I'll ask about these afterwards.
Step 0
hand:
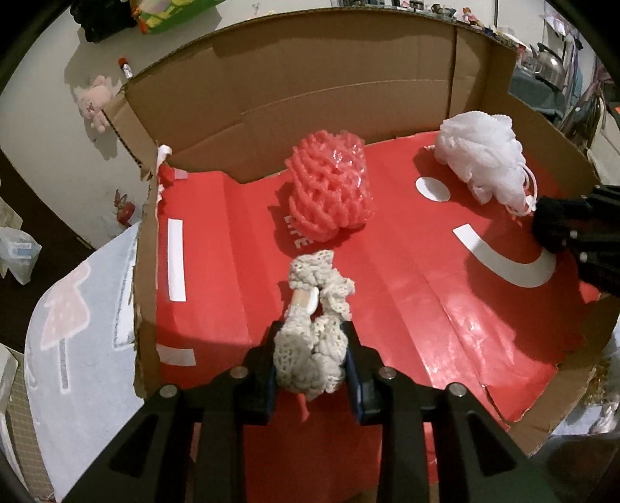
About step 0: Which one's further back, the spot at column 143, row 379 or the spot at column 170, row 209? the spot at column 170, row 209
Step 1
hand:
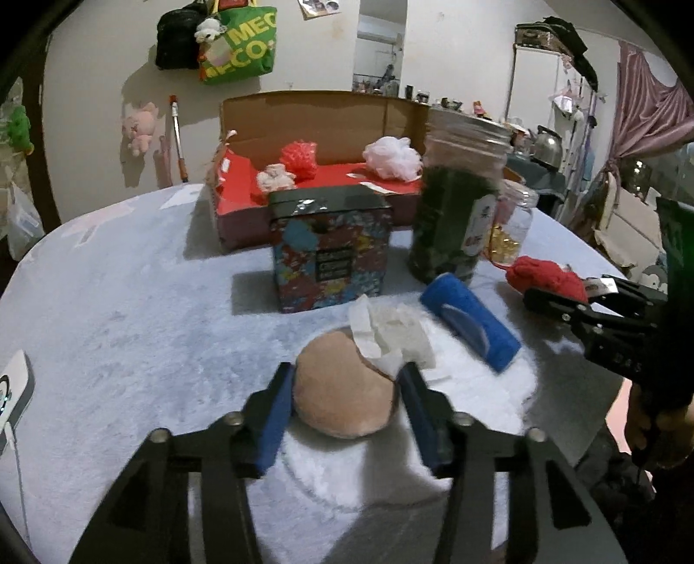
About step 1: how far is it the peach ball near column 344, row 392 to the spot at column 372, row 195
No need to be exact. 11 centimetres
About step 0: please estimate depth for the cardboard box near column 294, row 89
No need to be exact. 14 centimetres
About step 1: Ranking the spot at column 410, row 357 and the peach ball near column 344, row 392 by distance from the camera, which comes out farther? the spot at column 410, row 357
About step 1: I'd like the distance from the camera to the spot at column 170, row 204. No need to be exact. 29 centimetres
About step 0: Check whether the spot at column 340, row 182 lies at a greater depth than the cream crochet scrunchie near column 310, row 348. yes
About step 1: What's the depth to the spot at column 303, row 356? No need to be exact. 12 centimetres
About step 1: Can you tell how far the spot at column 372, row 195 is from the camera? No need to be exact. 15 centimetres
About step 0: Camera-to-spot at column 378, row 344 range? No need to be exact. 13 centimetres
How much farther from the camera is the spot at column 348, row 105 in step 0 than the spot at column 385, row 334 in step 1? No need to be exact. 4 centimetres
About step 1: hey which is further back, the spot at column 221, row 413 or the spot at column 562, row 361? the spot at column 562, row 361
